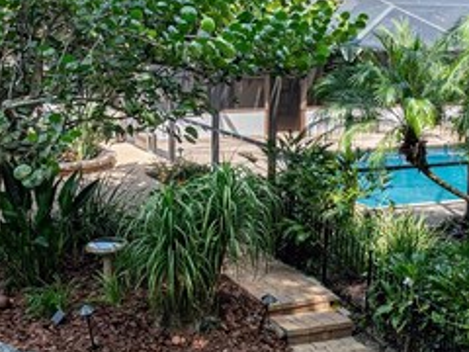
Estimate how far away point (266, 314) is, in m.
7.191
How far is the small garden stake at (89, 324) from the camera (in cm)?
662.9
